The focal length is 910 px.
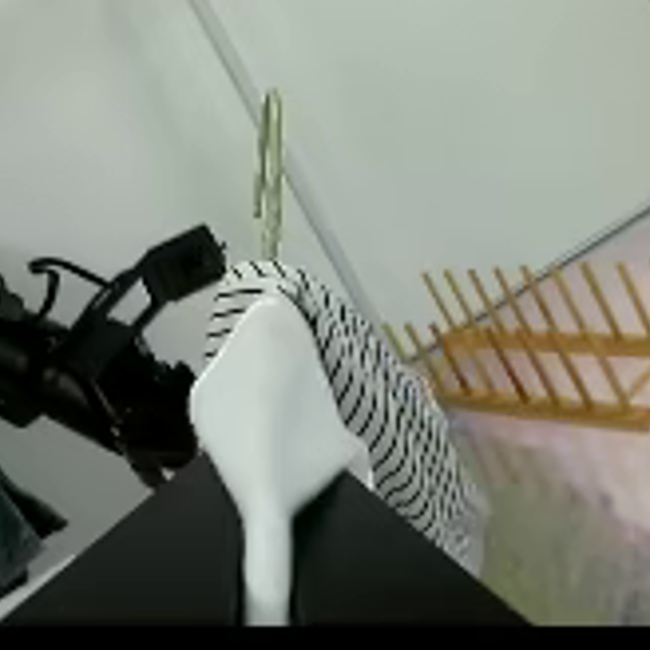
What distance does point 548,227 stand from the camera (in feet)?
4.085

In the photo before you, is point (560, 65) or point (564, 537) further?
point (560, 65)

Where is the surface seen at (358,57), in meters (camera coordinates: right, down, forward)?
(0.042, -0.341, 1.173)

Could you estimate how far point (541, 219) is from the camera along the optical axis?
1242mm

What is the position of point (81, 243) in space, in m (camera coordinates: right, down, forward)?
(-0.317, -0.106, 1.167)

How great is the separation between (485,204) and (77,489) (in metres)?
0.677

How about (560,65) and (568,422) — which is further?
(560,65)

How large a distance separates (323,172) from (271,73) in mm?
144

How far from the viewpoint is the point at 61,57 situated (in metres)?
1.115

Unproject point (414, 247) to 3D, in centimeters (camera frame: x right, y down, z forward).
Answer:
(11.9, -10.4, 123.9)

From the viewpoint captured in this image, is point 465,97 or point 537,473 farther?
point 465,97

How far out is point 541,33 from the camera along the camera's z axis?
1188 millimetres

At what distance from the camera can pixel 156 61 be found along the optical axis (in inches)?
45.02

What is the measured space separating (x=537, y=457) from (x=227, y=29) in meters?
0.669

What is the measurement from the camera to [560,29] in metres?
1.190

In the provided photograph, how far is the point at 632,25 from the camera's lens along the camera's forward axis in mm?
1203

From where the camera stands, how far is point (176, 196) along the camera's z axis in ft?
3.877

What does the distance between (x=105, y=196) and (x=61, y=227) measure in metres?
0.070

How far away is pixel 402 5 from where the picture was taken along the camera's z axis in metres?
1.159

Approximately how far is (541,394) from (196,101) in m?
0.575

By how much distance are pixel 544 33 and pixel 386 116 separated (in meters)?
0.222
